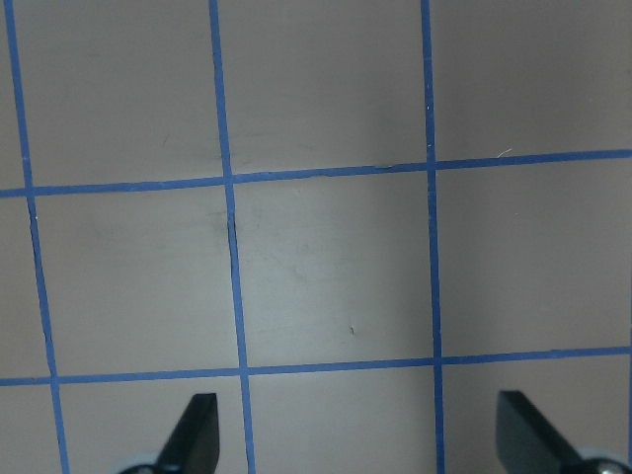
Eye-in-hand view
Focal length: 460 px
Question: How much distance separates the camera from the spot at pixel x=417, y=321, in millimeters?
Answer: 557mm

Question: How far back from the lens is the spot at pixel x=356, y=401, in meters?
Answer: 0.569m

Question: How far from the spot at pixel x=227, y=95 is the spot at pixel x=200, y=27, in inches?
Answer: 3.2in

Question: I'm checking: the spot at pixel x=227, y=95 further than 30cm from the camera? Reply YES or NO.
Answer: YES

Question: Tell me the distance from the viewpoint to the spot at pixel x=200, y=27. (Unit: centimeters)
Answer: 52.4cm

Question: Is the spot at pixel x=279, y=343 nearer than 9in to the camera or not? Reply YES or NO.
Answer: NO

